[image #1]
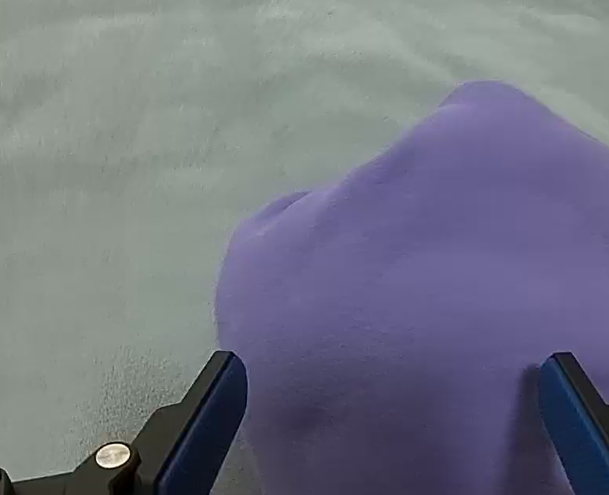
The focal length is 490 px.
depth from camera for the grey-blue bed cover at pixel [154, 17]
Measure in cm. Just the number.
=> 31.6
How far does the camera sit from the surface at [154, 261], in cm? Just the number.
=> 22.8
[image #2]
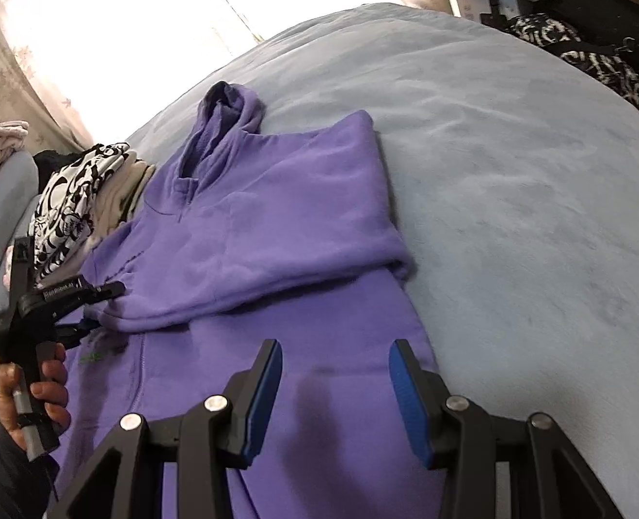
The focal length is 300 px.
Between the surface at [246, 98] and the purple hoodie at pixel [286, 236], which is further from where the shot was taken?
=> surface at [246, 98]
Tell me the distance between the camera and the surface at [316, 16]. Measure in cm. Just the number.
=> 89.2
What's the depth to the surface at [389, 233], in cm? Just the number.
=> 19.4
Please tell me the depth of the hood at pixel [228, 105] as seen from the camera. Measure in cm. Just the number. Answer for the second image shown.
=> 48.1
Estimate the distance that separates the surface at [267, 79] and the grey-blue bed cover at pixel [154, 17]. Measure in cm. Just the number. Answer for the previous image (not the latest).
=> 10.7
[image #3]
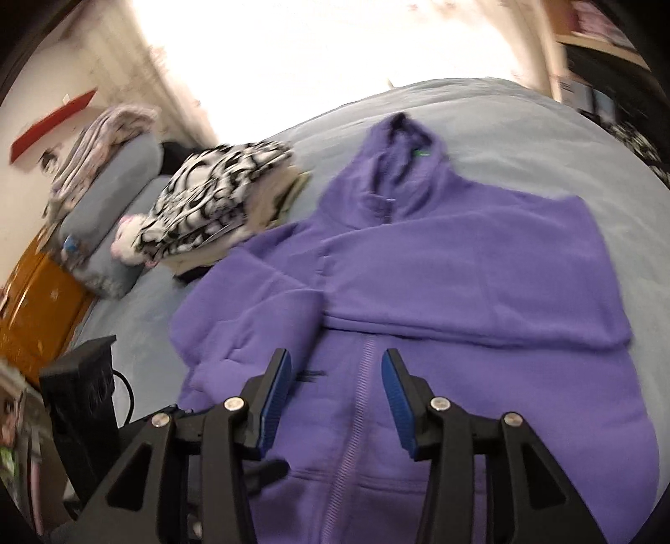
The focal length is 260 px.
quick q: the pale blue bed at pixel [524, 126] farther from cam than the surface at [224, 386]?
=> Yes.
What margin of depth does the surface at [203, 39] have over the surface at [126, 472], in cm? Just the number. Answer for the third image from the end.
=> 23.7
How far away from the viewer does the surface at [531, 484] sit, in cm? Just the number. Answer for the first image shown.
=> 10.3
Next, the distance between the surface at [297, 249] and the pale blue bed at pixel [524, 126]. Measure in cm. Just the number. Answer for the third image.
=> 53.5
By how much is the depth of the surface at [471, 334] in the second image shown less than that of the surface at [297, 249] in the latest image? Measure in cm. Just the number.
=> 21.5
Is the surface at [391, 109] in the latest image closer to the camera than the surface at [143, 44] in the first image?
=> No.
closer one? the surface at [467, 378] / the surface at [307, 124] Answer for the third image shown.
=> surface at [467, 378]
